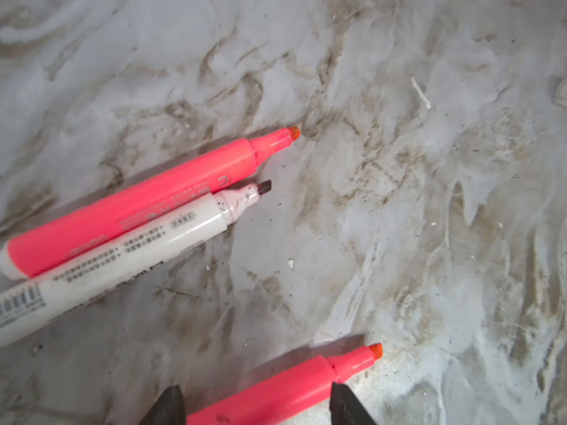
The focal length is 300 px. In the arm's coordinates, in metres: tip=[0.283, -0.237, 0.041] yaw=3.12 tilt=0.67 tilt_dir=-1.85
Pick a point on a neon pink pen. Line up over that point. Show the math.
Neon pink pen: pixel (254, 409)
Spot straight below the gripper: (246, 388)
Error right in the image ~ 0.002 m
Error up in the image ~ -0.006 m
Image right, in the arm's axes = (cos(yaw), sin(yaw)) = (cos(3.12), sin(3.12)) = (-1.000, 0.022)
Image up, in the arm's axes = (-sin(yaw), cos(yaw)) = (-0.022, -1.000)
Move = error right * image right + error up * image up = 0.002 * (-1.000, 0.022) + (-0.006) * (-0.022, -1.000) = (-0.002, 0.006) m
Target = tip + move = (0.283, -0.237) + (-0.002, 0.006) = (0.281, -0.231) m
Distance to move = sqrt((-0.002)**2 + 0.006**2) = 0.006 m
Lined up already (within 0.02 m)? 0.006 < 0.02, so yes
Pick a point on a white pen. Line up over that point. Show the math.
White pen: pixel (77, 276)
Spot straight below the gripper: (246, 388)
Error right in the image ~ -0.060 m
Error up in the image ~ 0.038 m
Image right, in the arm's axes = (cos(yaw), sin(yaw)) = (cos(3.12), sin(3.12)) = (-1.000, 0.022)
Image up, in the arm's axes = (-sin(yaw), cos(yaw)) = (-0.022, -1.000)
Move = error right * image right + error up * image up = -0.060 * (-1.000, 0.022) + 0.038 * (-0.022, -1.000) = (0.059, -0.039) m
Target = tip + move = (0.283, -0.237) + (0.059, -0.039) = (0.342, -0.276) m
Distance to move = sqrt(0.059**2 + (-0.039)**2) = 0.071 m
Lined up already (within 0.02 m)? 0.071 >= 0.02, so no
